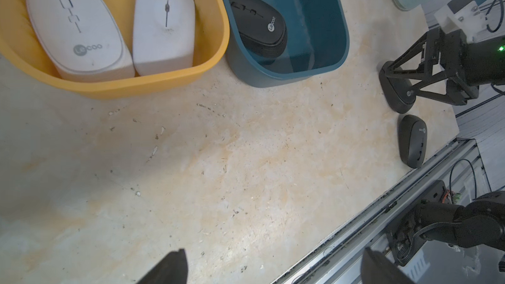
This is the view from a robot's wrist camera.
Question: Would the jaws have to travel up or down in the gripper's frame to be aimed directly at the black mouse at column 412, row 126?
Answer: Down.

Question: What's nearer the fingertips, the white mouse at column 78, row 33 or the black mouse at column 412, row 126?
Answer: The white mouse.

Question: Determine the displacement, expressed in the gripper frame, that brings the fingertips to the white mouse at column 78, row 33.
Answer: Left: 15.9 cm, then up: 8.0 cm, then forward: 13.2 cm.

